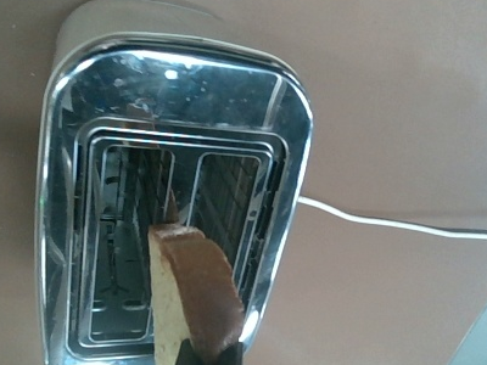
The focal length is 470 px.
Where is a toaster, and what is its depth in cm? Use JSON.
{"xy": [84, 123], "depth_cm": 23.9}
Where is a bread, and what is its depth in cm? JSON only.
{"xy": [194, 301], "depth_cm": 15.1}
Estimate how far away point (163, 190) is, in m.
0.27
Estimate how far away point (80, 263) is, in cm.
27.8
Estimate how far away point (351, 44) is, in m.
0.46
